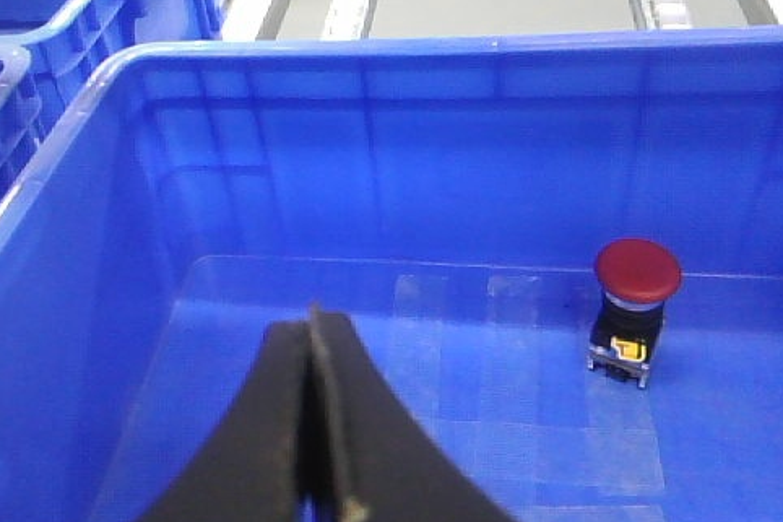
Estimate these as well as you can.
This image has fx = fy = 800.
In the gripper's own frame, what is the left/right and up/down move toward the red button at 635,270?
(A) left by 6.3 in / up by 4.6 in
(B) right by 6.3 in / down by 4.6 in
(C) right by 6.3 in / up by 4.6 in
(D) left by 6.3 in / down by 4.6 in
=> B
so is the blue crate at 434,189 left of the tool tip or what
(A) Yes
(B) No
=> B
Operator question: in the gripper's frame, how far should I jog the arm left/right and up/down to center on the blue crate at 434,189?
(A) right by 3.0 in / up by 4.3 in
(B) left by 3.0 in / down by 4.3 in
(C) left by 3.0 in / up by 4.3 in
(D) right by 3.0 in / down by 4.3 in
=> D
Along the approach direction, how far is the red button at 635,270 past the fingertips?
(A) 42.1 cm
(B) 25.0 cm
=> B
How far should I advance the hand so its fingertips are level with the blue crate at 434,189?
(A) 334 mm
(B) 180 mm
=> A
